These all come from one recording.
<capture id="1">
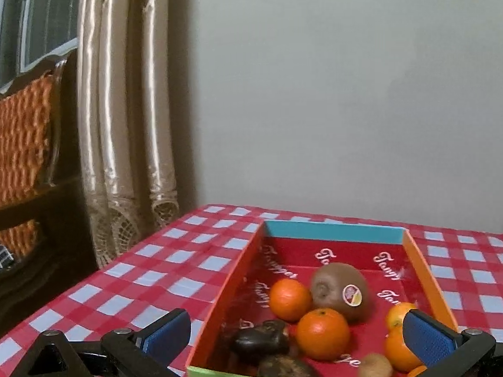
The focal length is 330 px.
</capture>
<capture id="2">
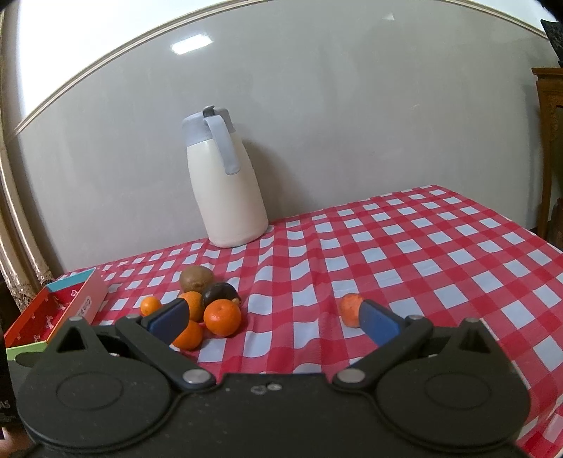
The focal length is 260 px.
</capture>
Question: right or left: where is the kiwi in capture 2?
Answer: left

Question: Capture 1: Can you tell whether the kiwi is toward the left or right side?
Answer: right

